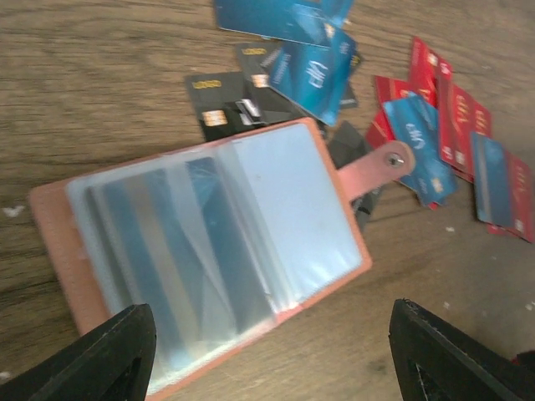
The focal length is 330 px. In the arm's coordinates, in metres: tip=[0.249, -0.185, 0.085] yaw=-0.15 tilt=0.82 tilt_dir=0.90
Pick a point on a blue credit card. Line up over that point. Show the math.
Blue credit card: at (309, 75)
Going straight down, the gripper lands at: (208, 311)
Gap right in the picture ≈ 0.066 m
Gap up in the picture ≈ 0.148 m
Picture right, in the arm's axes = (cos(yaw), sin(yaw)) = (cos(-0.15), sin(-0.15)) = (0.989, -0.149)
Picture up, in the arm's axes = (-sin(yaw), cos(yaw)) = (0.149, 0.989)
Move = gap right × picture right + gap up × picture up = 0.066 × (0.989, -0.149) + 0.148 × (0.149, 0.989) = (0.087, 0.137) m
Goal = tip + move = (0.249, -0.185) + (0.087, 0.137) = (0.336, -0.048) m
Length of the move = √(0.087² + 0.137²) = 0.162 m
Lined up before the move (within 0.02 m)? 0.162 ≥ 0.02, so no
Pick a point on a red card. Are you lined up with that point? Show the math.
Red card: at (428, 64)
Going straight down, the gripper lands at: (208, 311)
Gap right in the picture ≈ 0.199 m
Gap up in the picture ≈ 0.205 m
Picture right, in the arm's axes = (cos(yaw), sin(yaw)) = (cos(-0.15), sin(-0.15)) = (0.989, -0.149)
Picture up, in the arm's axes = (-sin(yaw), cos(yaw)) = (0.149, 0.989)
Move = gap right × picture right + gap up × picture up = 0.199 × (0.989, -0.149) + 0.205 × (0.149, 0.989) = (0.227, 0.173) m
Goal = tip + move = (0.249, -0.185) + (0.227, 0.173) = (0.476, -0.012) m
Length of the move = √(0.227² + 0.173²) = 0.285 m
Lined up (within 0.02 m)? 0.285 ≥ 0.02, so no
